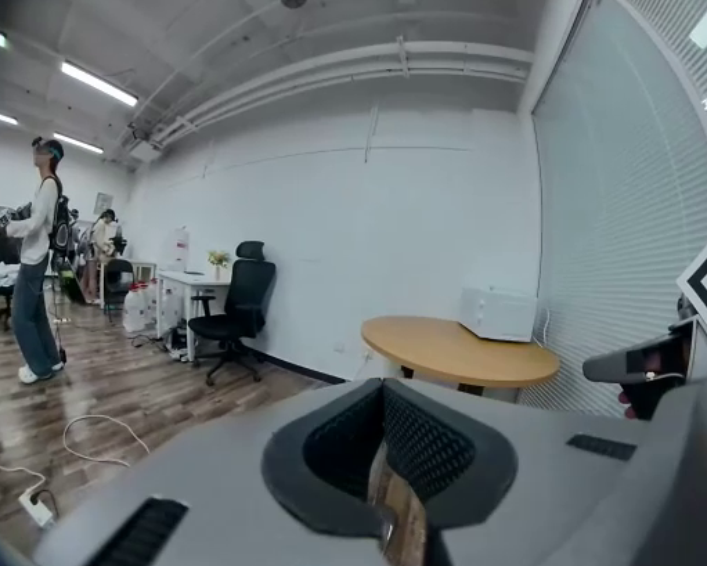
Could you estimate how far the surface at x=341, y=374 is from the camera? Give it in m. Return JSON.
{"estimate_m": 1.78}
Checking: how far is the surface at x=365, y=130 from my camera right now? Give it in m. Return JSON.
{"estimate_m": 1.72}
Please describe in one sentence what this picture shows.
A wide-angle view from a gripper device shows an indoor workspace with white walls, a round-edged wooden table holding a white box-shaped object, a black office chair beside a white desk, and people standing on the left.
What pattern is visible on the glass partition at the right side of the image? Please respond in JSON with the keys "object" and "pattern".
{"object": "glass partition", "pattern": "horizontal stripes"}
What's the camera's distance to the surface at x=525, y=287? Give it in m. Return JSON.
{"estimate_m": 1.26}
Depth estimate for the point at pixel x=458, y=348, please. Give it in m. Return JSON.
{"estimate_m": 0.78}
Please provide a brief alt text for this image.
Gripper-camera view of an office workspace
